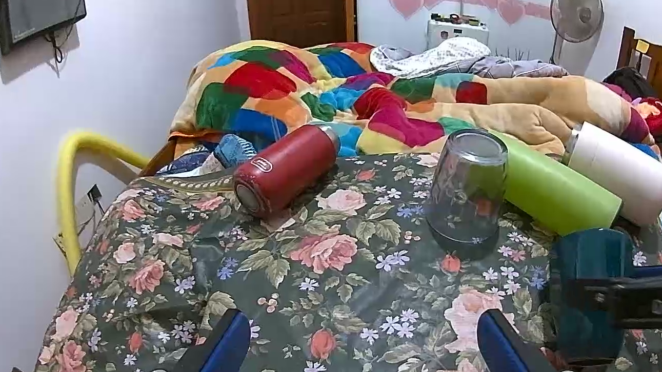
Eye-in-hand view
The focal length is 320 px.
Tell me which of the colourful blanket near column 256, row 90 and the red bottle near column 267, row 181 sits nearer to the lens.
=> red bottle
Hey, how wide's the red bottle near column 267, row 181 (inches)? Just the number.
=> 2.3
